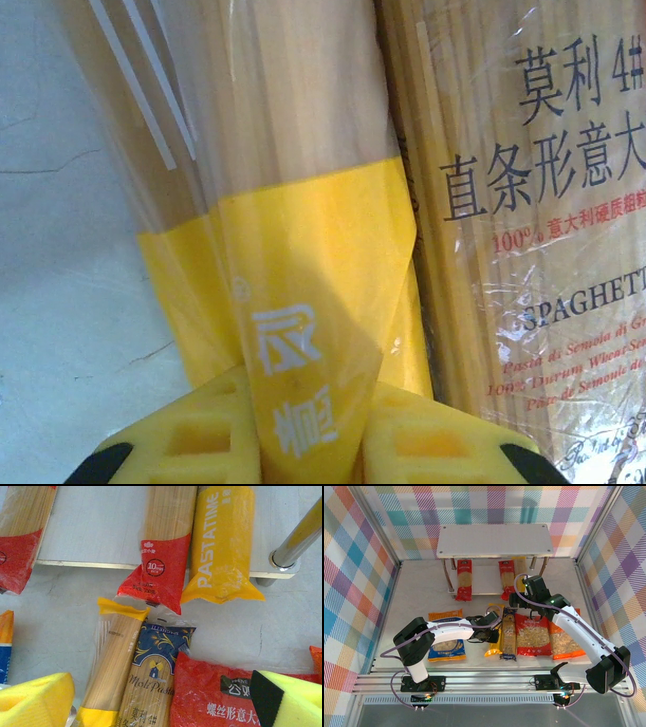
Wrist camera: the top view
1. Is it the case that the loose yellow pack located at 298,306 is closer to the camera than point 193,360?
Yep.
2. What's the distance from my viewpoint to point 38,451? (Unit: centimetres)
Approximately 9.6cm.
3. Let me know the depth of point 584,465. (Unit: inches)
Approximately 4.2in.
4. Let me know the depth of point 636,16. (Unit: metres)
Approximately 0.092m.
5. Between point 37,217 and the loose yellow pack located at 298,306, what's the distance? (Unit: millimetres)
Approximately 68mm.
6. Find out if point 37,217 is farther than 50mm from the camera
Yep.
